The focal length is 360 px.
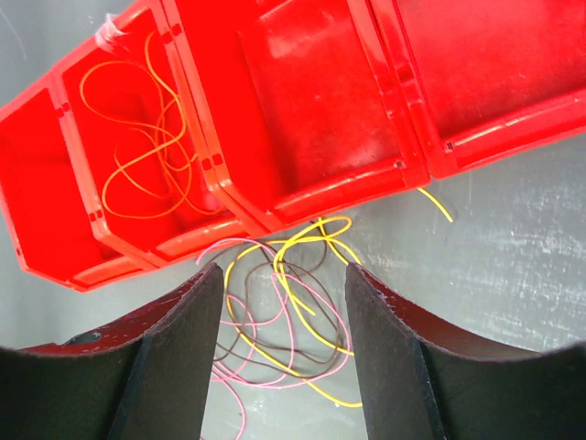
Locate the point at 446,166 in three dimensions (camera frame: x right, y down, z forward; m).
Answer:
(0.090, -0.033, 0.210)

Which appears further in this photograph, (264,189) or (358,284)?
(264,189)

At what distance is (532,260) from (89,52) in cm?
34.5

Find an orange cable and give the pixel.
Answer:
(138,156)

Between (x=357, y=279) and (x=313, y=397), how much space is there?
0.762ft

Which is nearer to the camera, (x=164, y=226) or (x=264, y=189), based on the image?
(x=264, y=189)

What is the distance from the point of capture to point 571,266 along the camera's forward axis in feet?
0.743

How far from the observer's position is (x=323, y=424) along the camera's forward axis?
1.035 feet

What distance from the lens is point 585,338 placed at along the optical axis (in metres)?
0.237

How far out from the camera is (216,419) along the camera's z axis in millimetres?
366

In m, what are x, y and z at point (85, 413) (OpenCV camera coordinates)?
(-0.031, 0.029, 0.054)

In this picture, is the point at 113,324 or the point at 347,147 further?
the point at 347,147

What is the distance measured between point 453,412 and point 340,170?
23.1cm

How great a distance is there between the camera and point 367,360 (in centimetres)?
10.9

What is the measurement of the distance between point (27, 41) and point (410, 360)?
524 mm

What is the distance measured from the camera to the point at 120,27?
246 millimetres

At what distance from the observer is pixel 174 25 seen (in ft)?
0.752

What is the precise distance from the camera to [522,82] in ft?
0.731
